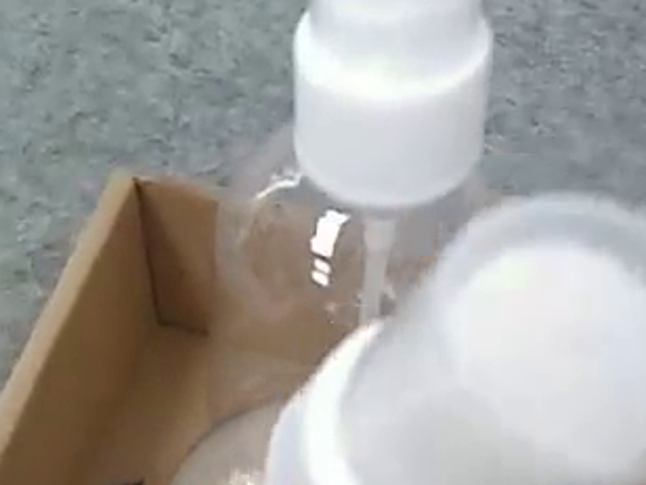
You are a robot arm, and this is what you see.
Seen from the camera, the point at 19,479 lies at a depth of 6.3in.
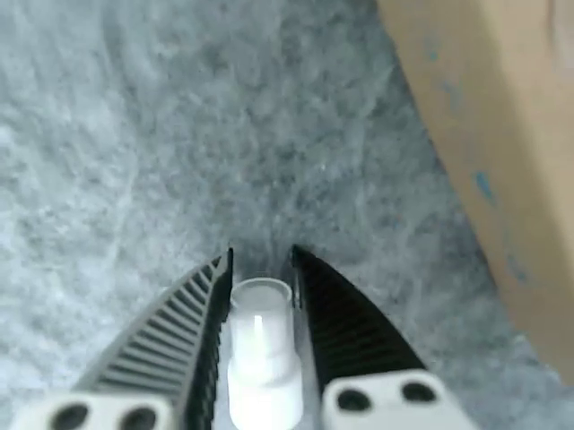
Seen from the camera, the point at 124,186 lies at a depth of 4.7in.
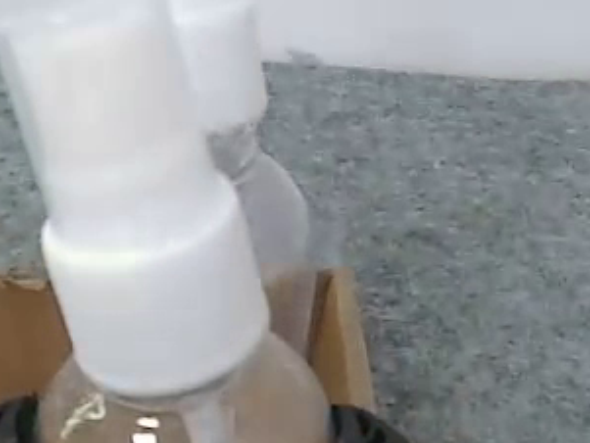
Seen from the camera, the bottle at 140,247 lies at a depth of 3.6in.
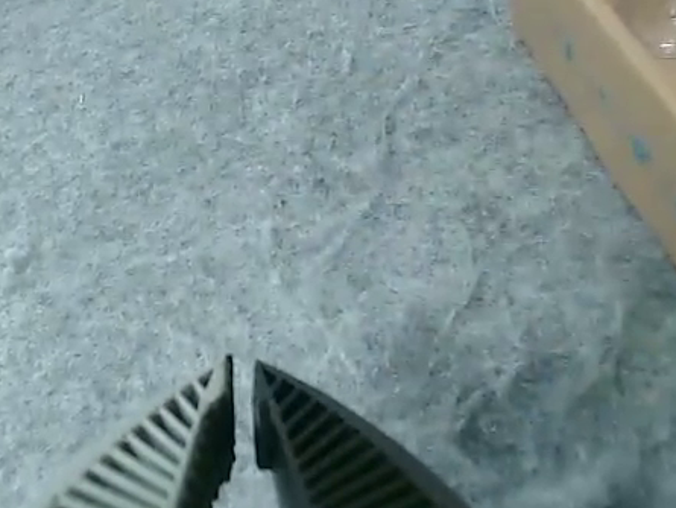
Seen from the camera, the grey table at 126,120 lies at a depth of 12.1in.
